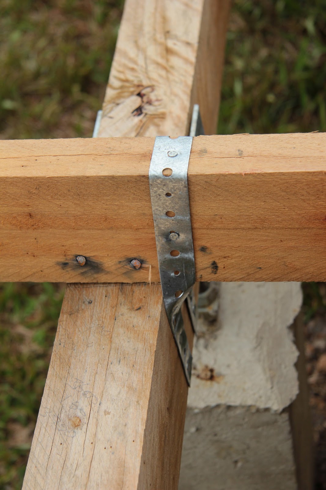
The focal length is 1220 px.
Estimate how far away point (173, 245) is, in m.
1.033
